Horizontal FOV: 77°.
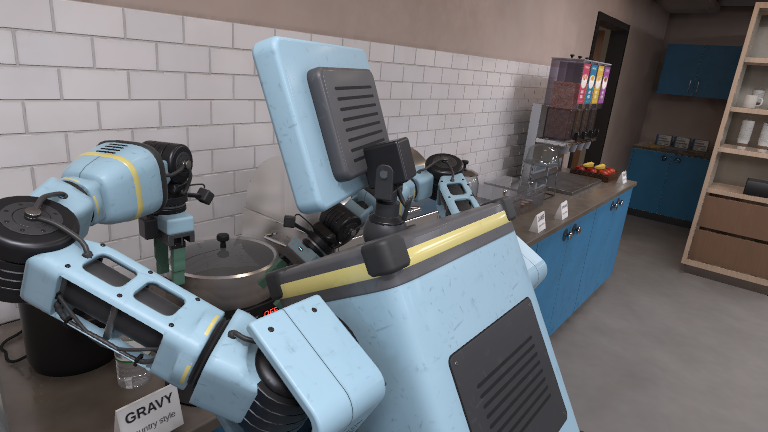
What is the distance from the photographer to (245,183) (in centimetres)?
156.7

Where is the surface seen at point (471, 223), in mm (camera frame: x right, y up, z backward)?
(125, -11, -692)

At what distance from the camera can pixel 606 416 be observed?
2267 mm

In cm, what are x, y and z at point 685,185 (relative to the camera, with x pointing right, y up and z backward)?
(331.6, 33.5, -533.1)

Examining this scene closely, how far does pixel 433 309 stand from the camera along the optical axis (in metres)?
0.58

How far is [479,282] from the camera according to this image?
66.9 centimetres

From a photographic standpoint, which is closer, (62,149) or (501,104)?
(62,149)

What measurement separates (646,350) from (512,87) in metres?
1.75

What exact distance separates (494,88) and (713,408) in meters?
1.97

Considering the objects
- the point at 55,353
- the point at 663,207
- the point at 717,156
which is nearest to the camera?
the point at 55,353

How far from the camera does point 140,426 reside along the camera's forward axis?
817 millimetres

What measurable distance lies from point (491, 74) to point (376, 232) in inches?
85.44

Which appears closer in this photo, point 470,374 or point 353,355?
point 353,355

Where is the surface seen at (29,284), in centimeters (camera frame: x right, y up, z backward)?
(-38.8, -7.5, -53.0)

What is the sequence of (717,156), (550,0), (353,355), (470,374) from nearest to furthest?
1. (353,355)
2. (470,374)
3. (550,0)
4. (717,156)

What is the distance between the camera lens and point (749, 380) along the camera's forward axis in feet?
8.70

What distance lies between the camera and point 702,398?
2.46 m

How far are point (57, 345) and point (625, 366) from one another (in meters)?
2.69

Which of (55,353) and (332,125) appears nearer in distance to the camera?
(332,125)

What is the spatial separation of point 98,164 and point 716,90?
618.5 centimetres

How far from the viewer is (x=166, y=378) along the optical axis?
542mm

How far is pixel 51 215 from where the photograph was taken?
558 mm

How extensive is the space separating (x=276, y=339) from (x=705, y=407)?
2663 millimetres
